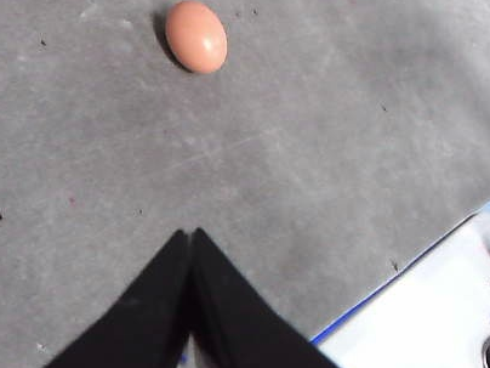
[request] I want to know how far the egg is from the camera.
[reply] I'd say 41.4 centimetres.
[request] How wide is the egg, so I know how far to open the claw?
[reply] Something like 4.6 centimetres.
